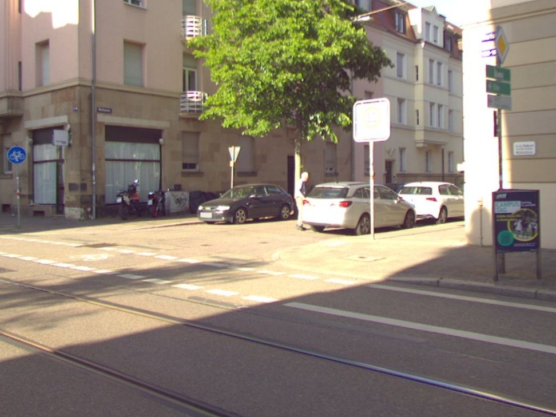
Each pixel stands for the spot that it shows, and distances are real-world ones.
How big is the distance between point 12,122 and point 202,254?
56.5 feet

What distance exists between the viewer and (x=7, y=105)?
78.7 ft

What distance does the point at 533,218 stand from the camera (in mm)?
8260

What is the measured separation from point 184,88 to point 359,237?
50.5 ft

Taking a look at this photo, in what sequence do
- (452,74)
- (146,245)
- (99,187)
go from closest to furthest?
(146,245), (99,187), (452,74)

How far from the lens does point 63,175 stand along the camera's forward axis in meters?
22.3

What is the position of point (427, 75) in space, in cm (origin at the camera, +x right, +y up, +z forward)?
(1126, 982, 4293)

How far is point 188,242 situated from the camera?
14093 mm

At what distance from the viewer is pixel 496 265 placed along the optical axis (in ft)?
30.2

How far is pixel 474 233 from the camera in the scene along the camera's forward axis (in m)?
14.6

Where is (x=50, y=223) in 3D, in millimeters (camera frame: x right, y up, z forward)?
(-8239, -516, 20441)

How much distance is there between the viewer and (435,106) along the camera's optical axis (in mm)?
44075

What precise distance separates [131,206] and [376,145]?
2103cm

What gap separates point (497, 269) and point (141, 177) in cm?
1783

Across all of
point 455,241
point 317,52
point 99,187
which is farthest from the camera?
point 99,187

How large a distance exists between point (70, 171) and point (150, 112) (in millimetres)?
4268

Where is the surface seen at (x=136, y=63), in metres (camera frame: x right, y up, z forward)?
(-6.00, 5.98, 23.68)

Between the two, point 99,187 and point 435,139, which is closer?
point 99,187

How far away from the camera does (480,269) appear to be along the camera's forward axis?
8.99m

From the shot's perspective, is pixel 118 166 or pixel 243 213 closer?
pixel 243 213

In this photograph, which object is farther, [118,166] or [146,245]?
[118,166]

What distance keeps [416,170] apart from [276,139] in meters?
16.5

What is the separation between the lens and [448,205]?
67.0 feet
